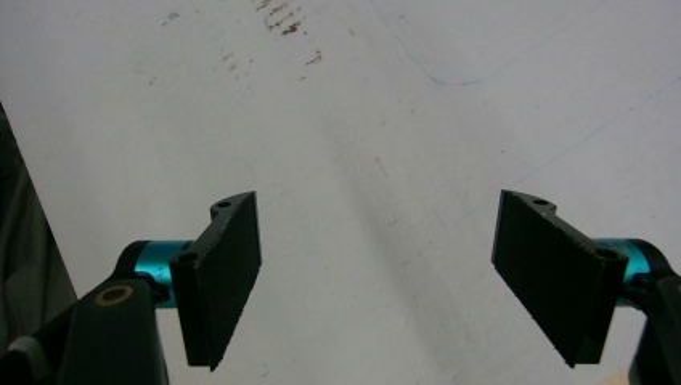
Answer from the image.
What is the distance between the camera and the bare white sheet seen at (x=386, y=121)?
Answer: 244 millimetres
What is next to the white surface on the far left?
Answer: Something dark greenish-grey is next to the white surface on the far left.
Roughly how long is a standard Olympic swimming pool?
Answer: An Olympic swimming pool is 50 metres long.
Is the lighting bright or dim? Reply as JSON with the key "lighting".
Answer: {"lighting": "dim"}
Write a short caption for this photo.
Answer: An open black gripper hovers over a marked, empty white surface.
